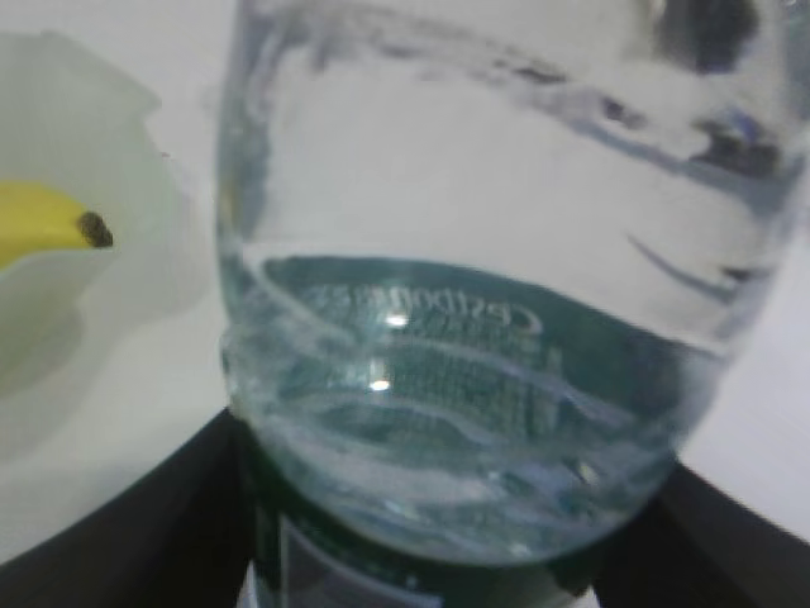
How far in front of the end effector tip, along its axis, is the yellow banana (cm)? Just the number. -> 4.6
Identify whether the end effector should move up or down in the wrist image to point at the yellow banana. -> up
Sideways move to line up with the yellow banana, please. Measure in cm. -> 9.1 to the left
